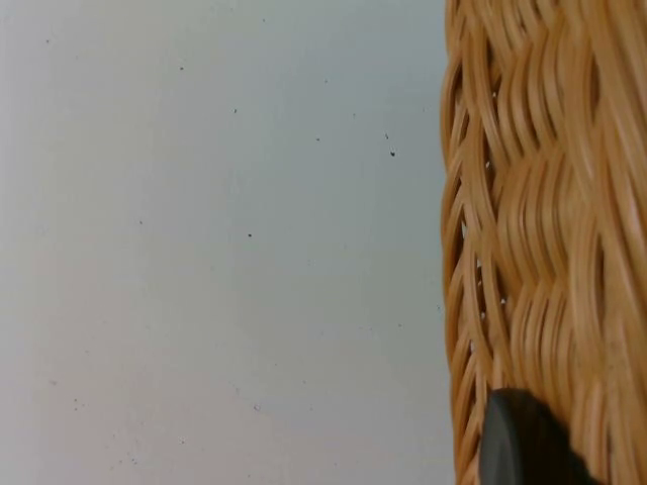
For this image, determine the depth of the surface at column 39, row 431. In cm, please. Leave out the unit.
25.6
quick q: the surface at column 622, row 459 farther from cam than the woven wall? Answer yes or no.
no
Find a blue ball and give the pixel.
blue ball not found
